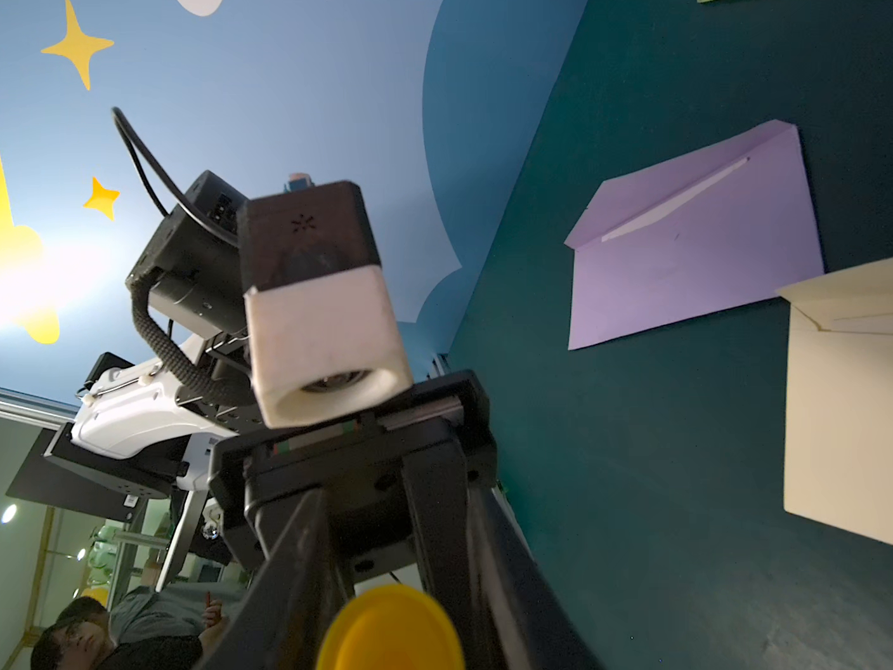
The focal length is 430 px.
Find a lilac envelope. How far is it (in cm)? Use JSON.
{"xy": [691, 235], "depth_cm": 33.9}
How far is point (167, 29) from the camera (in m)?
0.603
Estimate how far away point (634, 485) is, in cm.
32.3
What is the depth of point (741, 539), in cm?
24.8
